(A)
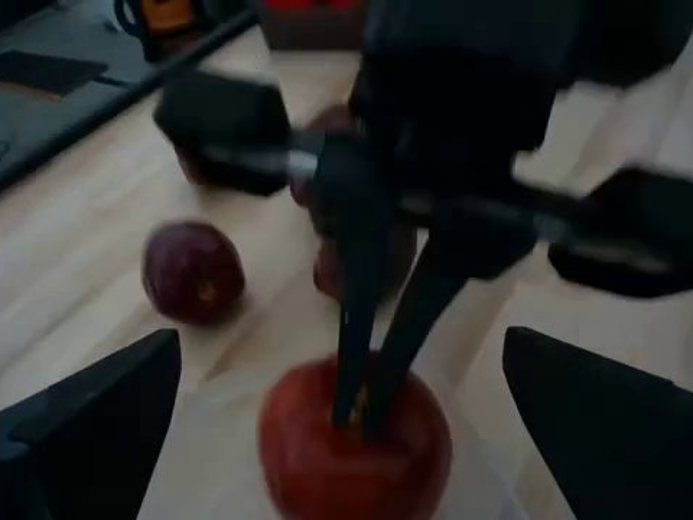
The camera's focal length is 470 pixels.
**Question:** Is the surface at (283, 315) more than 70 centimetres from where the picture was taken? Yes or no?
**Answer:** No

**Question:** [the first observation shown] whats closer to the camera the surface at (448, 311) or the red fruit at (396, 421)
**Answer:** The red fruit at (396, 421)

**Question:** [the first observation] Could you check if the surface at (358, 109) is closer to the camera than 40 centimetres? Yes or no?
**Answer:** Yes

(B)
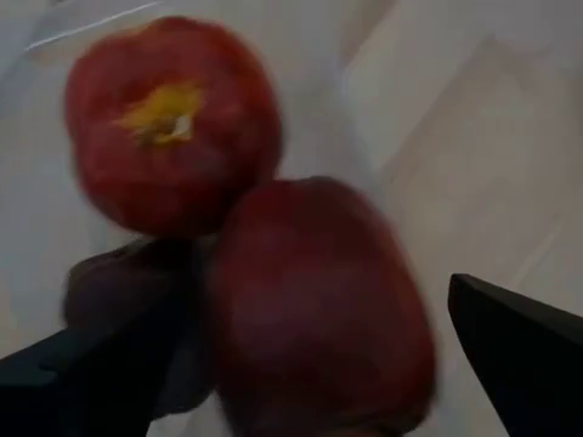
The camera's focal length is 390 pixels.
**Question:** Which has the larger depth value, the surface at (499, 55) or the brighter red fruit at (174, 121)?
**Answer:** The surface at (499, 55)

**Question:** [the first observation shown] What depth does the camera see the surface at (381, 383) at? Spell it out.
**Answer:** Sixteen centimetres

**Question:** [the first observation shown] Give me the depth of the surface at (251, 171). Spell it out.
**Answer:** Nineteen centimetres

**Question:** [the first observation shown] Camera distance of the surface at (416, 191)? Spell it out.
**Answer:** Seventeen centimetres

